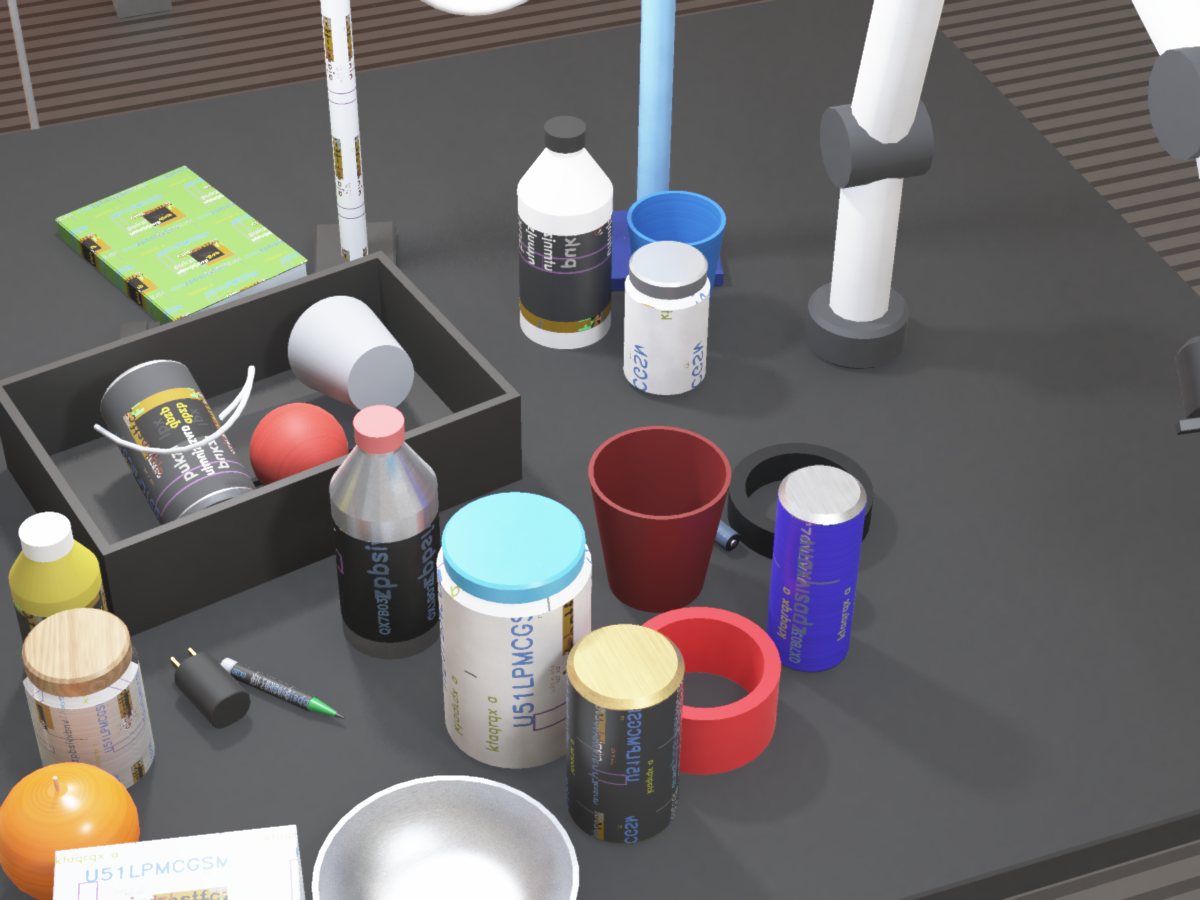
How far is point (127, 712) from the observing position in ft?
4.106

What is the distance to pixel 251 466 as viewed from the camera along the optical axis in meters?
1.500

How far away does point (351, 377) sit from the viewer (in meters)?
1.478

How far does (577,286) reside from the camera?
1.587 meters

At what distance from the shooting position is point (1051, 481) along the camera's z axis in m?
1.512

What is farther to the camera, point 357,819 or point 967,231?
point 967,231

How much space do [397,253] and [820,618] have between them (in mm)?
550

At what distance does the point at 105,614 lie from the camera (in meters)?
1.258

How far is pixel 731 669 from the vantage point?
4.454 feet

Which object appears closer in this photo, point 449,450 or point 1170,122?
point 1170,122

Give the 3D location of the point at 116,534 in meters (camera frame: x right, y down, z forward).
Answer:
(-0.326, 0.057, 1.457)

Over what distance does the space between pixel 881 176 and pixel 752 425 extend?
200 mm

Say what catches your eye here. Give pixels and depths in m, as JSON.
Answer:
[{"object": "jar", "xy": [666, 318], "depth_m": 1.528}, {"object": "cup", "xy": [658, 486], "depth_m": 1.428}]

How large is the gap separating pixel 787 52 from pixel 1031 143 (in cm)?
25.0

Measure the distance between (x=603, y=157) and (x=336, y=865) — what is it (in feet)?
2.599

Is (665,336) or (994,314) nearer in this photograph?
(665,336)

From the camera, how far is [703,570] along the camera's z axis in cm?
140.1

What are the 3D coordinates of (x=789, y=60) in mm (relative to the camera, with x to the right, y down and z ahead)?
(171, -352, 1952)
